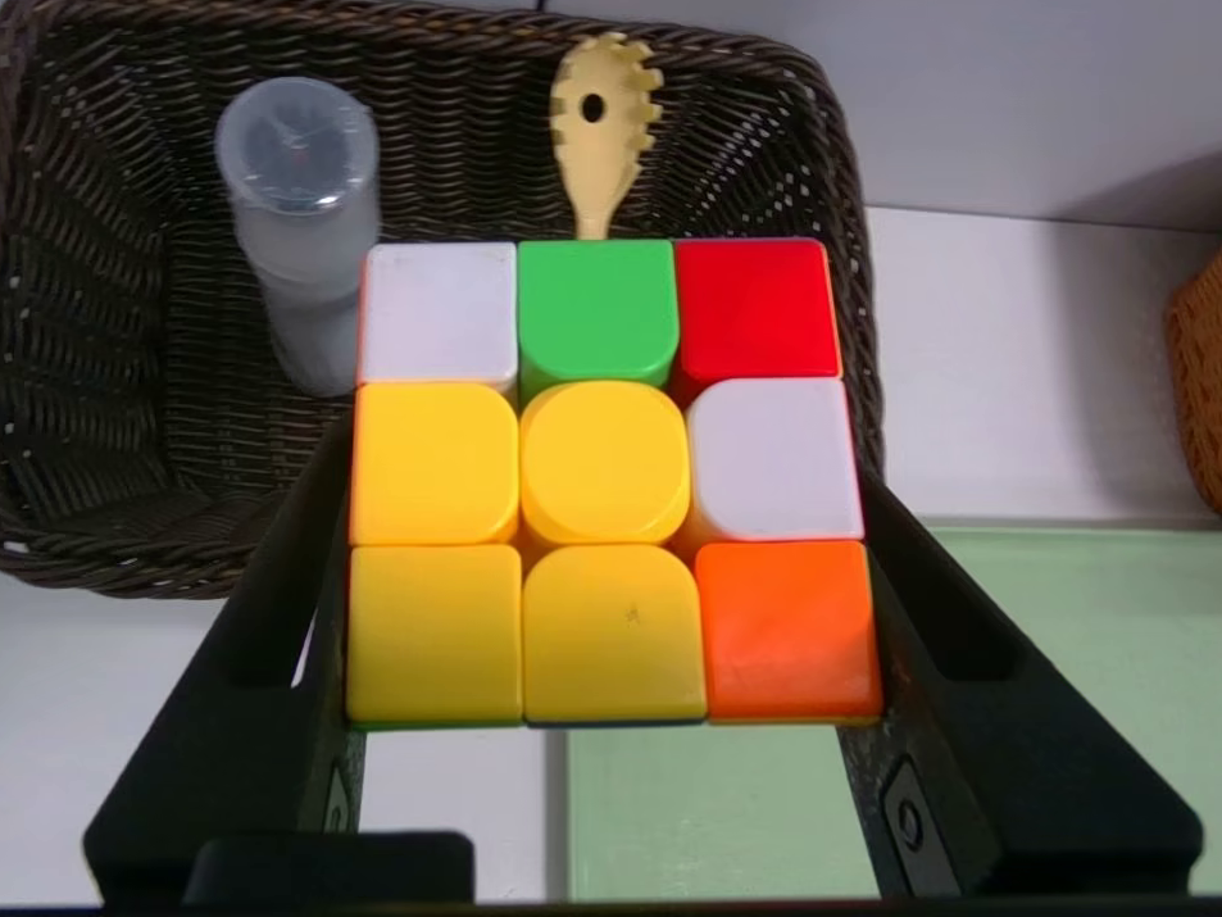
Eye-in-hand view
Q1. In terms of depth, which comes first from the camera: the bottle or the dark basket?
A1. the bottle

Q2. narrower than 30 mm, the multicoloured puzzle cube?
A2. nope

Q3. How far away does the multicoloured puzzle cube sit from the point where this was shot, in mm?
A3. 99 mm

